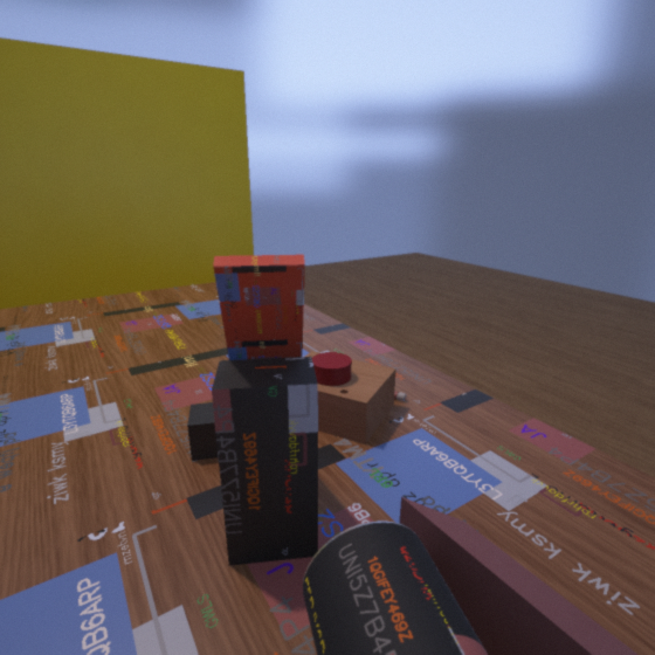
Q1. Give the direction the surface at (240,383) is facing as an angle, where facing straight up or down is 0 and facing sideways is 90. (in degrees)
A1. 2 degrees

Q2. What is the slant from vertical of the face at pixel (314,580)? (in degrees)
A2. 26 degrees

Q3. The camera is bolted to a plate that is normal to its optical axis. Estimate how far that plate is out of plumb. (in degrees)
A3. 20 degrees

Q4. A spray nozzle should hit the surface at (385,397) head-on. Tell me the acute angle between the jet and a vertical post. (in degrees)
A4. 90 degrees

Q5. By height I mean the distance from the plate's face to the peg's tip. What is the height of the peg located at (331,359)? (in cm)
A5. 2 centimeters

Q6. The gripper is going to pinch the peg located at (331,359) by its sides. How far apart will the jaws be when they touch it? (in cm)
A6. 4 centimeters

